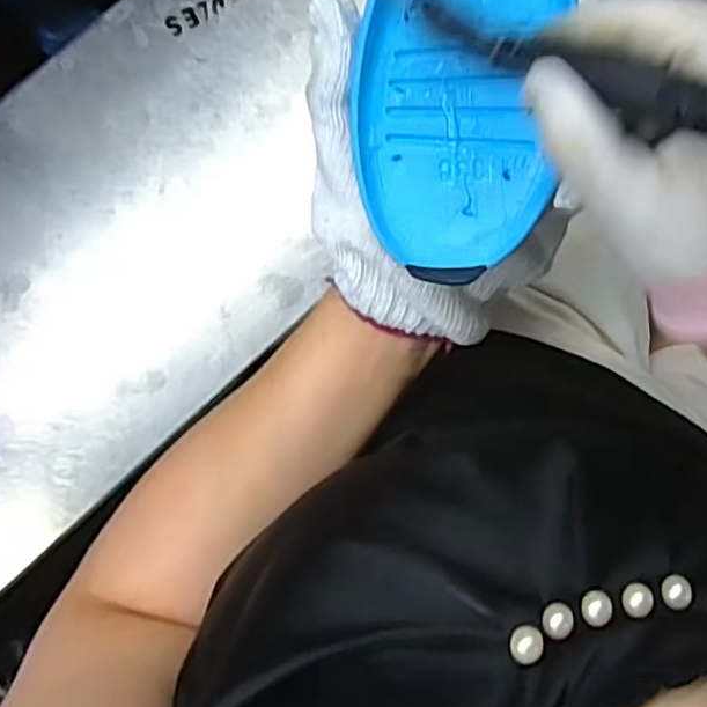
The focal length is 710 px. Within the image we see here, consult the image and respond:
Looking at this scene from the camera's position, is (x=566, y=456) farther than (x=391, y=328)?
No

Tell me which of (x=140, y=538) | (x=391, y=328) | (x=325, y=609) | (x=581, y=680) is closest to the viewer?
(x=581, y=680)

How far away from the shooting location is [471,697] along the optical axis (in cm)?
21.8

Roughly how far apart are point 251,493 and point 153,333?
0.710 ft

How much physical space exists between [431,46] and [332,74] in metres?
0.04

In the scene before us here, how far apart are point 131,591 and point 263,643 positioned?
103mm

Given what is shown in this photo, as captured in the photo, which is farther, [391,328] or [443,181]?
[391,328]

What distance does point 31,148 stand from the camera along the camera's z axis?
0.49 m

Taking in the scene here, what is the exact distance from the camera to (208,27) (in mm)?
470

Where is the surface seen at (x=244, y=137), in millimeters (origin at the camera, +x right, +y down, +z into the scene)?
(-71, -149, 481)

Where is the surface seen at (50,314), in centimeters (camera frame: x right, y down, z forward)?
(-19.7, -3.2, 51.6)

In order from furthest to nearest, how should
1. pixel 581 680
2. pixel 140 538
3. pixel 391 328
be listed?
pixel 140 538 → pixel 391 328 → pixel 581 680

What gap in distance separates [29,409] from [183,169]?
19.0cm

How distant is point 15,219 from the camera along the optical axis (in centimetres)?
50.3

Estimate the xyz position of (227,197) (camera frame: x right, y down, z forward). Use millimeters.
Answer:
(-82, -109, 490)

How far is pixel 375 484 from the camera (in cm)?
30.7

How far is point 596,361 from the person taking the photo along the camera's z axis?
42.6 centimetres

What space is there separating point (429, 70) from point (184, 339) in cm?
29.9

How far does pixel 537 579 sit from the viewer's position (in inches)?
9.56

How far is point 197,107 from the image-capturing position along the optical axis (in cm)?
48.0

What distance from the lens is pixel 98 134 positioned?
0.49m

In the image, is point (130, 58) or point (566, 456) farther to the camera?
point (130, 58)

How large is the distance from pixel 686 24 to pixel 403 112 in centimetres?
12.5
